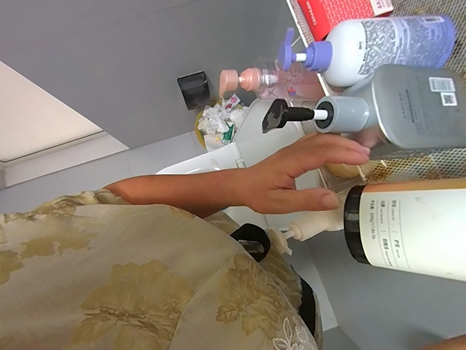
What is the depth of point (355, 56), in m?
0.22
